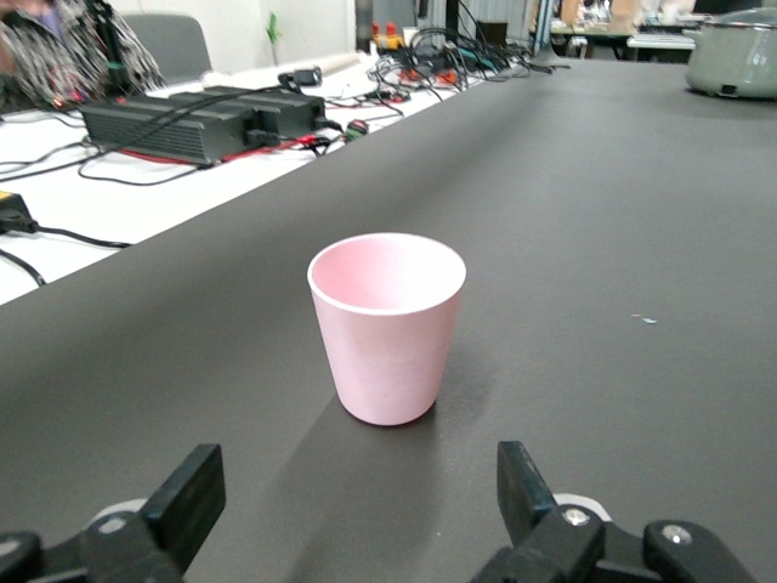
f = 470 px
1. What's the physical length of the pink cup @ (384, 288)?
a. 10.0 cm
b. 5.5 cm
a
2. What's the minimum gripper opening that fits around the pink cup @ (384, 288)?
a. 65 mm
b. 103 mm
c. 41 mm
a
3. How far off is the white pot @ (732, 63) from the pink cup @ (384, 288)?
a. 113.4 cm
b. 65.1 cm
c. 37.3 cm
a
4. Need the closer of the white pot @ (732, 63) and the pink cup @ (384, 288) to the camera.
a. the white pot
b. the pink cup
b
